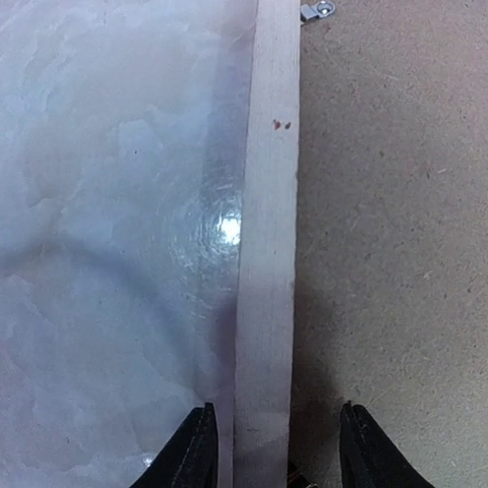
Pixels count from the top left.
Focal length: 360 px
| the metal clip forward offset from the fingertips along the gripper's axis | 9.9 cm. |
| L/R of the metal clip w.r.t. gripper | Right. |
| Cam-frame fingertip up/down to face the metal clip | Up. |
